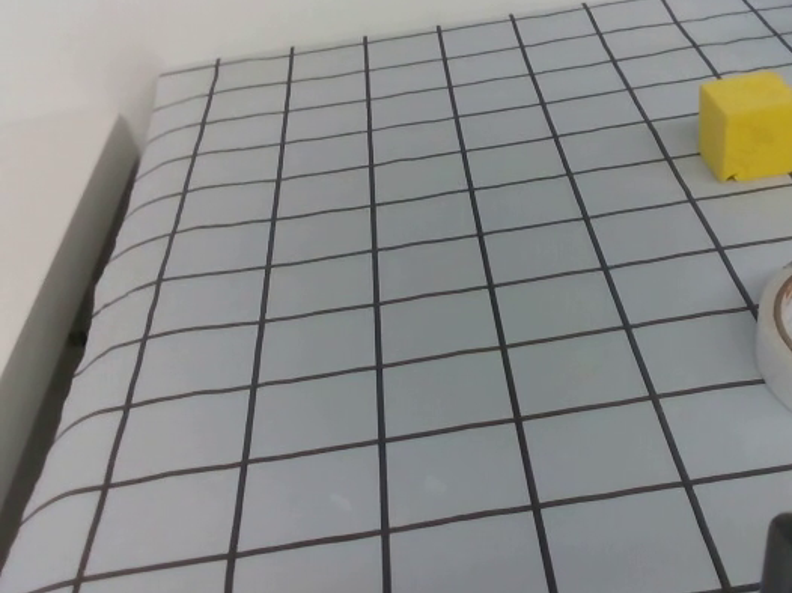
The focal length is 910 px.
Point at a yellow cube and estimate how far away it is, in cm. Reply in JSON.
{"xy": [750, 115], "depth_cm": 43.7}
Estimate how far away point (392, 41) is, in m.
0.666
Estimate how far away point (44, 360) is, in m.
0.491
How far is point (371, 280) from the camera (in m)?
0.429
